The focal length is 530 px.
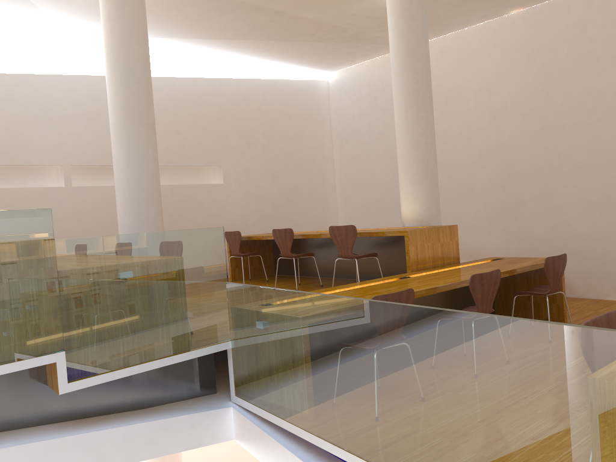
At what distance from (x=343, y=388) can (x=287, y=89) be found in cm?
677

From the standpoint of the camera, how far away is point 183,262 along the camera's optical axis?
337 cm

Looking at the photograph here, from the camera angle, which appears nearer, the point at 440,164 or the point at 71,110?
the point at 71,110

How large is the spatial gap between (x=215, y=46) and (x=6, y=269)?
5344mm

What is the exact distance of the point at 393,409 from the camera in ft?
7.64

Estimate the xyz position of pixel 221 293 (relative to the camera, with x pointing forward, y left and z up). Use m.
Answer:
(3.56, 0.58, -0.42)

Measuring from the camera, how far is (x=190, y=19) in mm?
6305

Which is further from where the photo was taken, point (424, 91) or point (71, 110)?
point (71, 110)

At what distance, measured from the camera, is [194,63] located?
7705 mm

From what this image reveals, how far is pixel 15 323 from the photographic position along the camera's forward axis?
2701 mm

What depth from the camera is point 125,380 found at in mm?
3334

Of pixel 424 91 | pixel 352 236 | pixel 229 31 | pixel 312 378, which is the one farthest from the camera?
pixel 229 31

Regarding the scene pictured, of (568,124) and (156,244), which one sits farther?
(568,124)

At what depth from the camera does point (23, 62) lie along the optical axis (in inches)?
247

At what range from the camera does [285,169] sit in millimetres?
8554

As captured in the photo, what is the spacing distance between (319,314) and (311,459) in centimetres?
83

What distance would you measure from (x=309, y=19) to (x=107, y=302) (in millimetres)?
4759

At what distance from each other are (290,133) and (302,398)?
20.5ft

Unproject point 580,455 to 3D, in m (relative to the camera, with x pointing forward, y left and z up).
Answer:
(1.65, -0.84, -0.70)

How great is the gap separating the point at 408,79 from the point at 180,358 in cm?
388

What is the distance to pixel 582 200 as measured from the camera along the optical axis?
6090 millimetres

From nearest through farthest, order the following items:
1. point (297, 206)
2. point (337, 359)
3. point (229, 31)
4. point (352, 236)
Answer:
point (337, 359), point (352, 236), point (229, 31), point (297, 206)

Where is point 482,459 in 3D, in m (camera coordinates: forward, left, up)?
(1.96, -0.64, -0.84)
